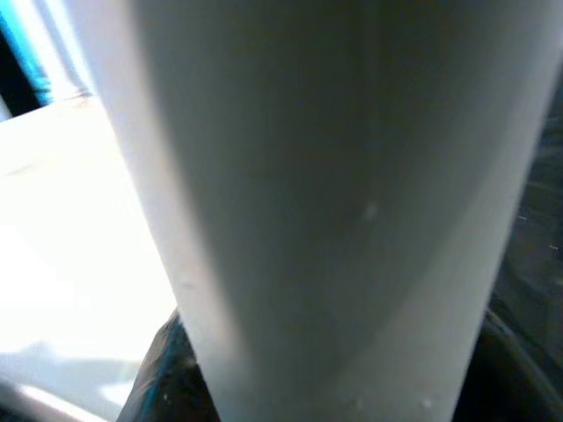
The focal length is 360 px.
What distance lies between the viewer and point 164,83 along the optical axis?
0.049 m

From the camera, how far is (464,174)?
5.3 centimetres

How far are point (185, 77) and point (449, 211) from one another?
0.041m

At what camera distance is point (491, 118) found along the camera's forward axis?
7.7 cm

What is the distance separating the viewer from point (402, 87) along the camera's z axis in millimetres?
41

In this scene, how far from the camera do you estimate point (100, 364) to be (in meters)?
0.159

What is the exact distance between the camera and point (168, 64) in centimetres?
4.7

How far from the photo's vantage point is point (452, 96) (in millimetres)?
44

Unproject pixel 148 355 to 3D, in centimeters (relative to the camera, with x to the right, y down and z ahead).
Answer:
(-2.5, 2.8, 6.7)

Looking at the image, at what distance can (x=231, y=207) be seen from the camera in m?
0.051

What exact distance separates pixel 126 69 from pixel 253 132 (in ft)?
0.074

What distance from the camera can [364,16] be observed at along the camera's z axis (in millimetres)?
39

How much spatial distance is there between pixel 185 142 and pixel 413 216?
0.111 feet

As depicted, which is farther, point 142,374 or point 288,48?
point 142,374

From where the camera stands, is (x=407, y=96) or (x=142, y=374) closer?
(x=407, y=96)

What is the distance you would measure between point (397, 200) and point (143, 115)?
3.9 cm

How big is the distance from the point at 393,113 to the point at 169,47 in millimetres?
30

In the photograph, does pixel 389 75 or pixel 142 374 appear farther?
pixel 142 374

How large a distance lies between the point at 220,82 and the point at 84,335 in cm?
17.5

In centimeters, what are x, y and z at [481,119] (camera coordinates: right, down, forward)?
(3.5, -1.6, 6.3)

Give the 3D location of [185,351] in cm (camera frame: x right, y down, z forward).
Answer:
(-1.7, 2.5, 6.3)
